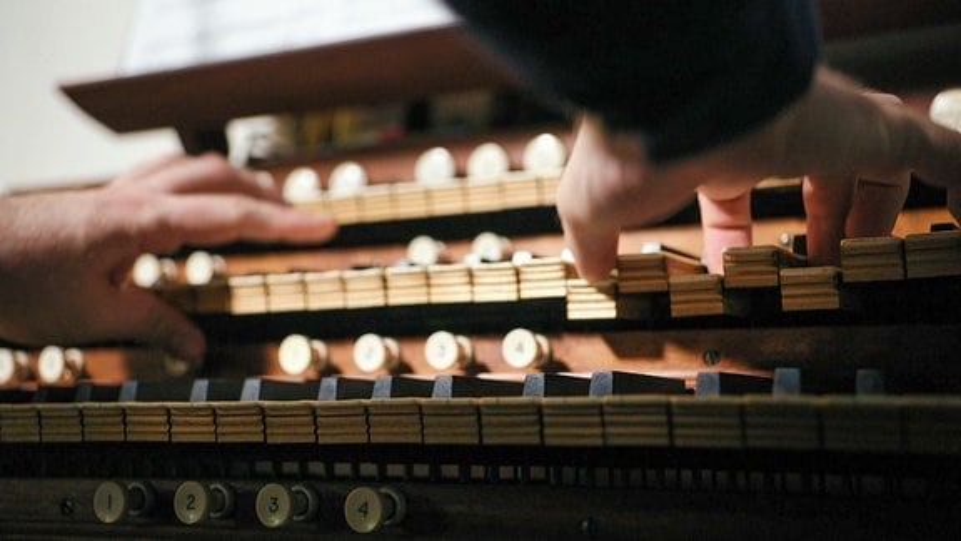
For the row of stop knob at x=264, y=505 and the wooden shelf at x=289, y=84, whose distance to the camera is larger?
The wooden shelf.
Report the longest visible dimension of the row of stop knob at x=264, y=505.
0.127 meters.
